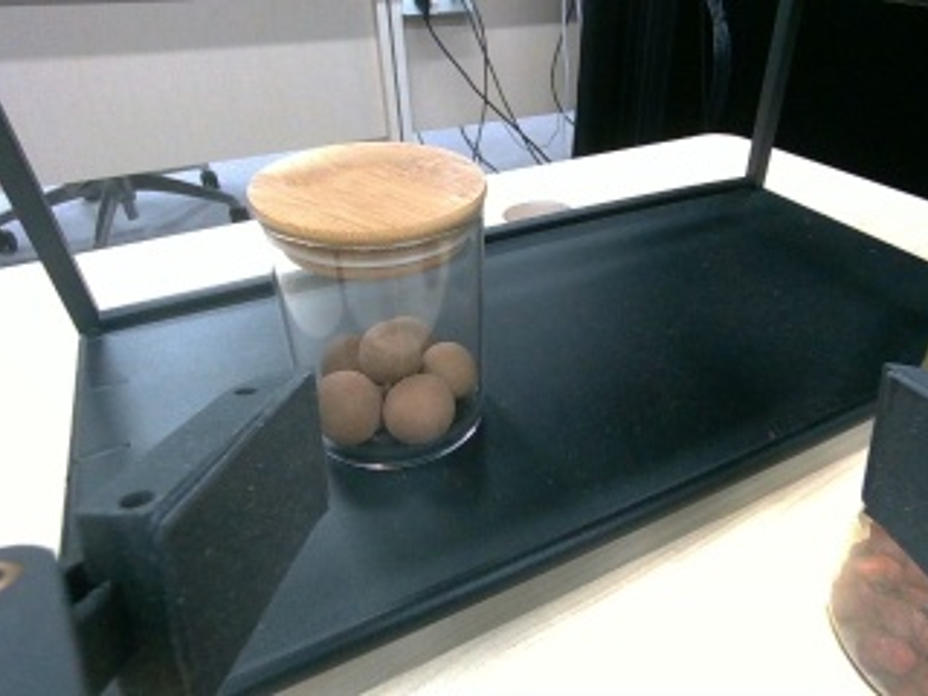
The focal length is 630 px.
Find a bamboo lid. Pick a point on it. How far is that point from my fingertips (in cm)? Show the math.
Where the fingertips would meet: pixel (598, 390), depth ≈ 11.4 cm
Bamboo lid: pixel (355, 195), depth ≈ 17.2 cm
Ahead = object depth − fingertip depth = 17.2 − 11.4 = 5.8 cm
Right of the fingertips ≈ -6.2 cm
Down from the fingertips ≈ -4.9 cm
Total distance = √(ahead² + right² + down²) = √(5.8² + (-6.2)² + (-4.9)²) = 9.8 cm
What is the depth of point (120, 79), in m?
1.270
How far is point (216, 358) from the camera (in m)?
0.252
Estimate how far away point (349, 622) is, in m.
0.159
